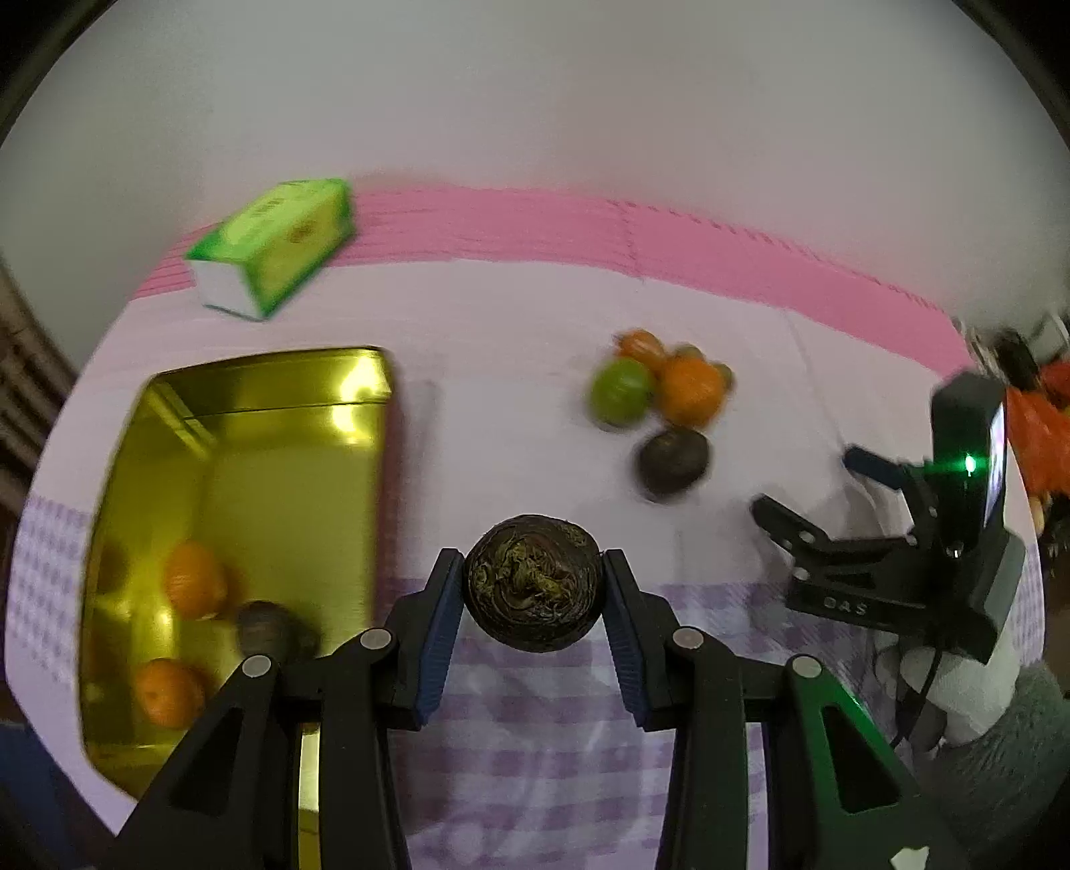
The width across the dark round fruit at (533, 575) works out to 3.8cm.
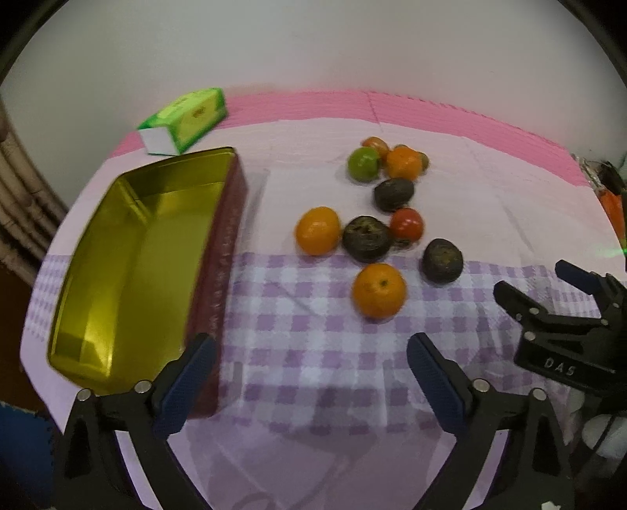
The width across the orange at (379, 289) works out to 3.7cm.
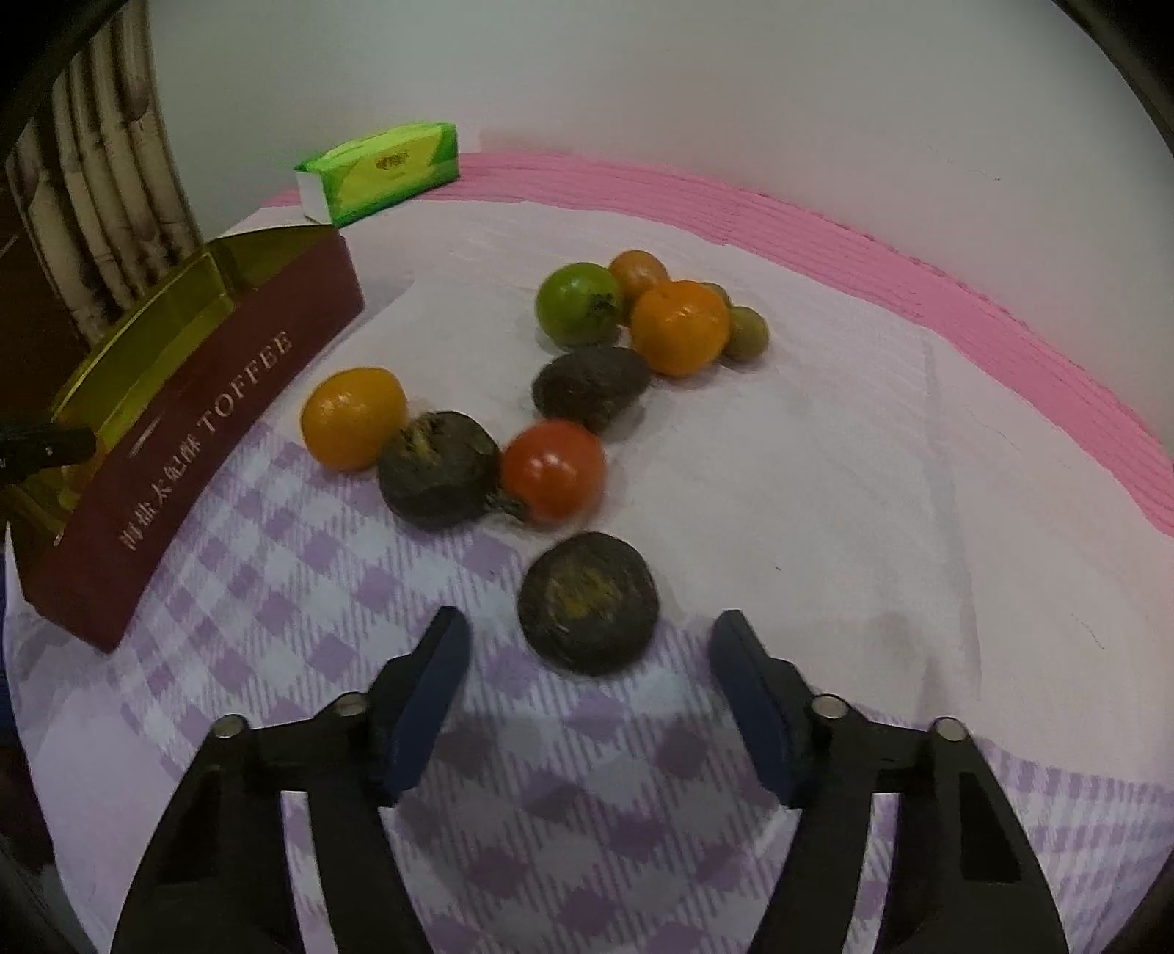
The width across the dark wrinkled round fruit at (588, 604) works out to 3.4cm.
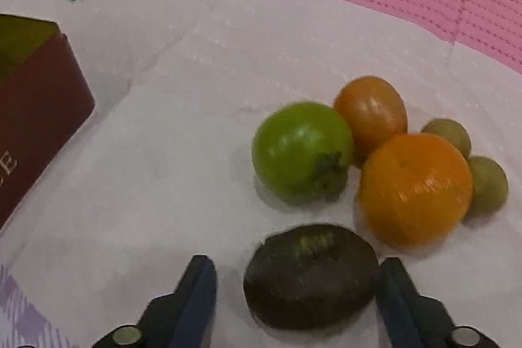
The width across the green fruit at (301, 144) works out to 3.5cm.
